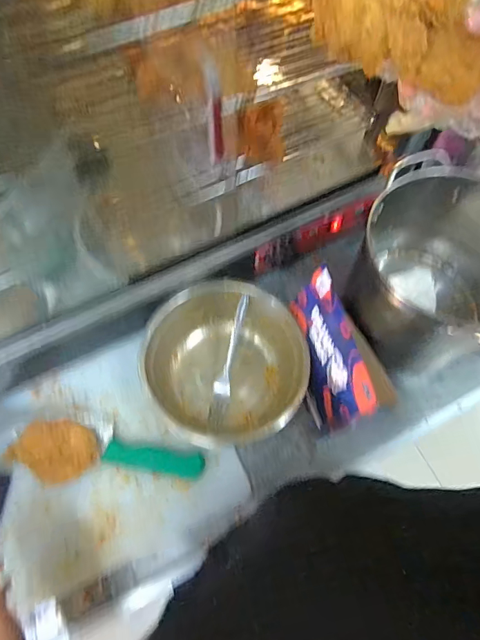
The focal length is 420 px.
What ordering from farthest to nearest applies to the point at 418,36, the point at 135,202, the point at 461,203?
the point at 135,202
the point at 461,203
the point at 418,36

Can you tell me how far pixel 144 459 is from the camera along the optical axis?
0.553m

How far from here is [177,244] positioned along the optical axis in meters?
0.680

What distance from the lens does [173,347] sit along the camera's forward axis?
0.577 meters

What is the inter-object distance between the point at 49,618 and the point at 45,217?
1.601 ft

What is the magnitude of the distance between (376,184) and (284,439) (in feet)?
1.242

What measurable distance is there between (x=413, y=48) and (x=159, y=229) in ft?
1.565

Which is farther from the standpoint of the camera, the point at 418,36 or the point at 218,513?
the point at 218,513

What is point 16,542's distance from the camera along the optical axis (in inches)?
20.67

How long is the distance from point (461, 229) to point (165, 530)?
0.562 meters

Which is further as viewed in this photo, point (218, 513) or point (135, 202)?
point (135, 202)

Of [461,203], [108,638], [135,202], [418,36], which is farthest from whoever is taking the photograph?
[135,202]

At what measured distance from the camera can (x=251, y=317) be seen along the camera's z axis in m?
0.618

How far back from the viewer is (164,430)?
566 millimetres

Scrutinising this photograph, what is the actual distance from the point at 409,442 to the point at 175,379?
12.85 inches

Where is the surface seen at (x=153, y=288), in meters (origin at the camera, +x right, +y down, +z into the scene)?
(-0.116, -0.043, 0.572)

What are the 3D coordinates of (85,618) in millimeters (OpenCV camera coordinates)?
(-177, 342, 497)

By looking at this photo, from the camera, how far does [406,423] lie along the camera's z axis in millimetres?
574

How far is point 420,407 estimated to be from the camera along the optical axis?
1.921ft

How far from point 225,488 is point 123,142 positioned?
483 millimetres

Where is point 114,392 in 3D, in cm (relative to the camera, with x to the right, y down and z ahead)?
(-17.3, 10.1, 58.9)

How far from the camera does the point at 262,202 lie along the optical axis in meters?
0.606

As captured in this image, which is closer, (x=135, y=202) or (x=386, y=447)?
(x=386, y=447)
